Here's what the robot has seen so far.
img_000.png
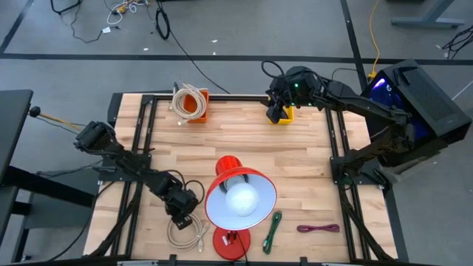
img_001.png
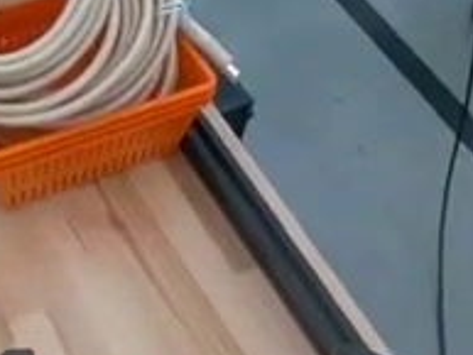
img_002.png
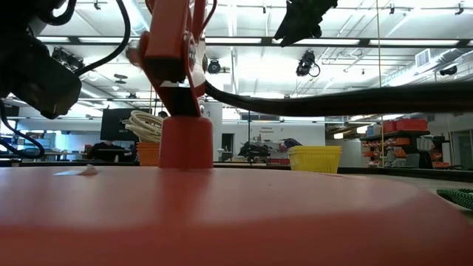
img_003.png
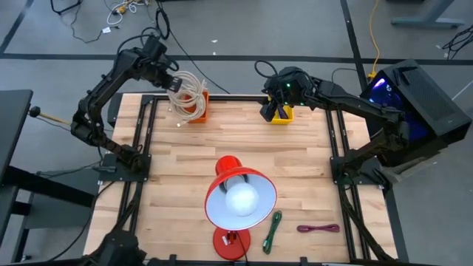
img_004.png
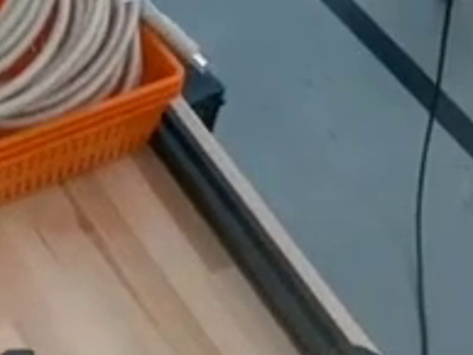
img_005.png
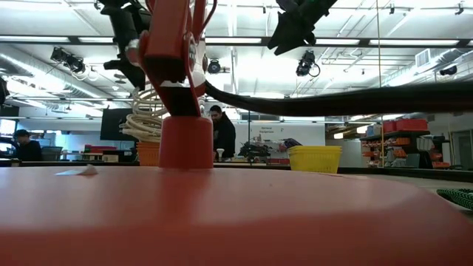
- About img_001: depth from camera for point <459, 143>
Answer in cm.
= 179
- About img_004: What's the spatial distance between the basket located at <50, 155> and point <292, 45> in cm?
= 144
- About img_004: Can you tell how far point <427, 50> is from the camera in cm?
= 191
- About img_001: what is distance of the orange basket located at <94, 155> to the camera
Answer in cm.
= 48
